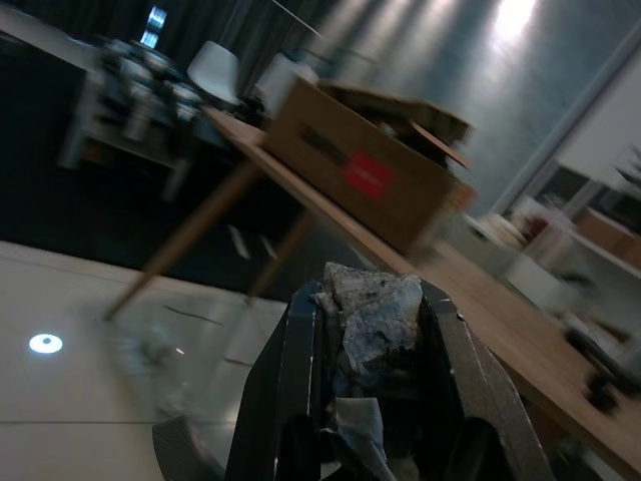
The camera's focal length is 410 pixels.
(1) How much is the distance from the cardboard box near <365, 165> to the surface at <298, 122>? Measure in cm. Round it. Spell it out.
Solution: Twenty centimetres.
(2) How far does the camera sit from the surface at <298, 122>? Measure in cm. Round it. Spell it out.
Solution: Ninety-six centimetres.
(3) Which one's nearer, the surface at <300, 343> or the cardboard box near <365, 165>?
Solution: The surface at <300, 343>.
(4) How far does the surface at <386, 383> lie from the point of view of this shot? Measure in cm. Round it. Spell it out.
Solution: Eight centimetres.
